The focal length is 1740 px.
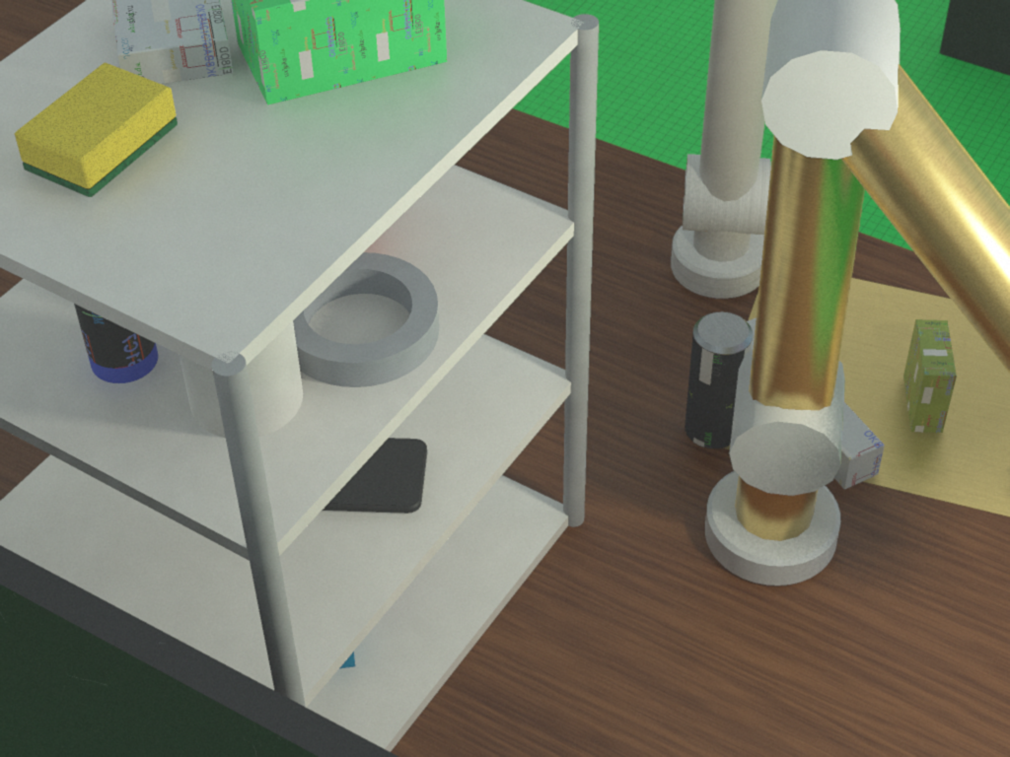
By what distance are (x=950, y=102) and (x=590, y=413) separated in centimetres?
160.5

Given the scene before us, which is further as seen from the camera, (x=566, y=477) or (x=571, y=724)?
(x=566, y=477)

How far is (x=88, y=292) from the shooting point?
3.297ft

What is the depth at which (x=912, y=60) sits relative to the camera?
309.8cm

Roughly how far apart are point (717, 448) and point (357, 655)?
0.398m

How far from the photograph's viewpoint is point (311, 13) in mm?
1090

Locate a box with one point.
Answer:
(172,38)

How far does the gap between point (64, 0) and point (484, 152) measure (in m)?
0.608

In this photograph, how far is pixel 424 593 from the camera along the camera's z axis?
1.497 meters

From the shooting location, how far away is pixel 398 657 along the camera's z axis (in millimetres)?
1451

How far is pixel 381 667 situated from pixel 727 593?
12.10 inches

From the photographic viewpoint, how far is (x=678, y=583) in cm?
151.7

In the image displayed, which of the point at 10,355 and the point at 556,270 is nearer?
the point at 10,355

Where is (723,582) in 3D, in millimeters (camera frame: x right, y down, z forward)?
(191, 178, 1517)

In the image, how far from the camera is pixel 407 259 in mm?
1279

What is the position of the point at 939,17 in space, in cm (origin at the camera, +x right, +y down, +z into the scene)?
(79.8, -66.4, 319.0)

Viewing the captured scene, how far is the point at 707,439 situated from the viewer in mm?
1611

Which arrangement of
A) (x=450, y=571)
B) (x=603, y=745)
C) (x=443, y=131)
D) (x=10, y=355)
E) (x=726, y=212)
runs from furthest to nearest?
(x=726, y=212) > (x=450, y=571) > (x=603, y=745) > (x=10, y=355) > (x=443, y=131)
